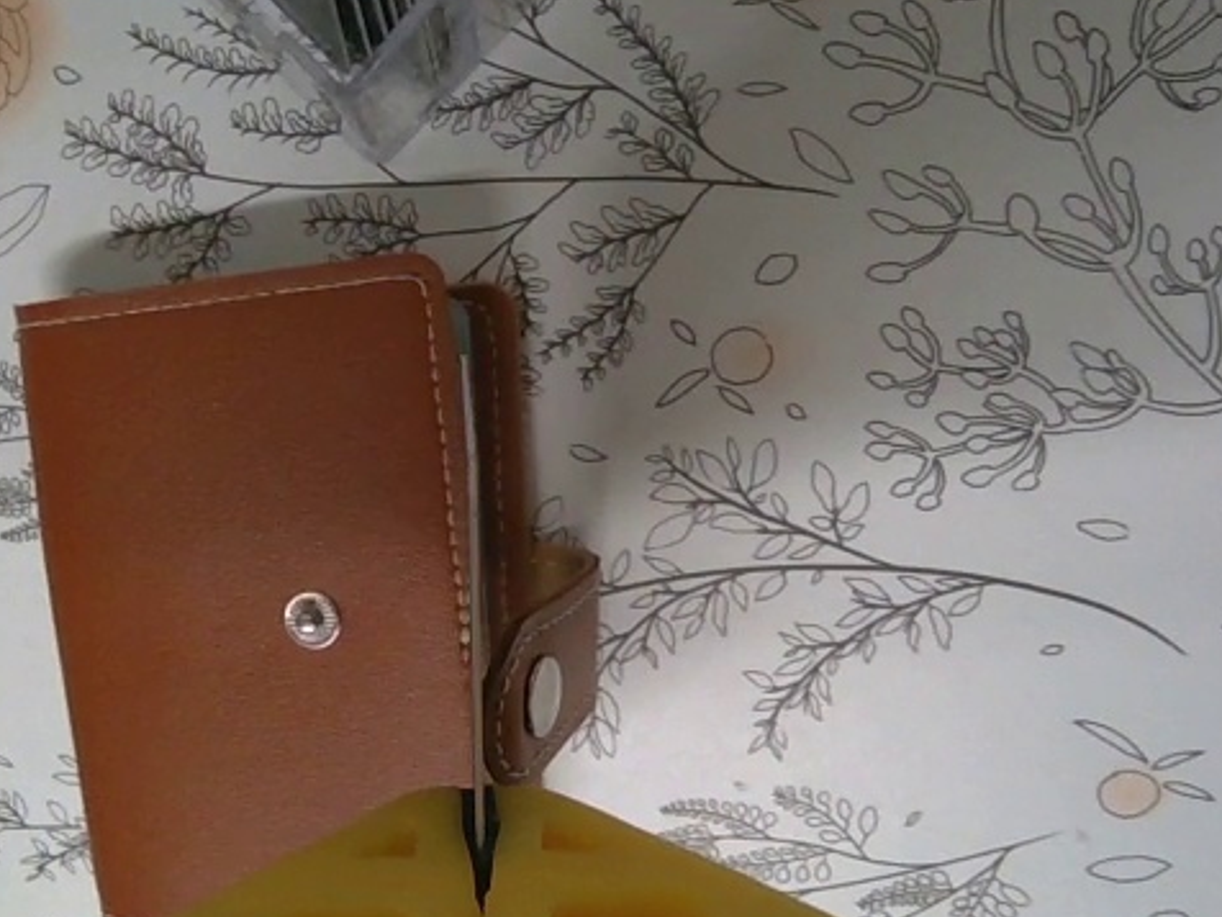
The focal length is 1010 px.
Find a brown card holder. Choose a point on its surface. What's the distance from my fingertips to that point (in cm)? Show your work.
Where the fingertips would meet: at (479, 841), depth ≈ 9.3 cm
Brown card holder: at (250, 435), depth ≈ 14.6 cm
Forward = object depth - fingertip depth = 14.6 - 9.3 = 5.3 cm
Right of the fingertips ≈ -3.3 cm
Down from the fingertips ≈ -3.9 cm
Total distance = sqrt(forward^2 + right^2 + down^2) = sqrt(5.3^2 + (-3.3)^2 + (-3.9)^2) = 7.4 cm
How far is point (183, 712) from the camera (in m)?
0.156
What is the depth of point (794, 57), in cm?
14.6
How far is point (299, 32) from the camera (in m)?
0.157
